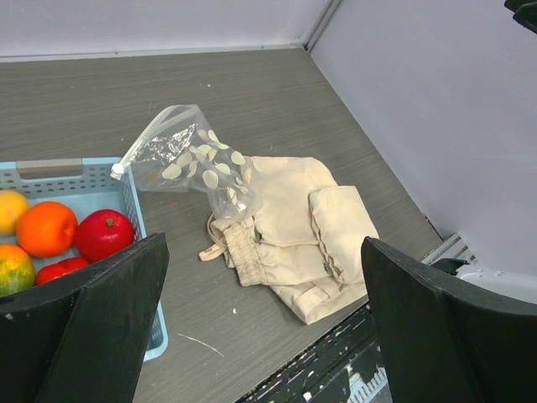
Query: Could you work out how far sideways the hand has to go to line up with the orange fruit at (45, 228)? (in inches) No need to be exact. Tell me briefly.
Result: Roughly 12 in left for the orange fruit at (45, 228).
Query: What's the approach-axis offset to the orange fruit at (45, 228) from the fingertips? (in inches) No need to be exact. Tell me briefly.
Result: Close to 6 in.
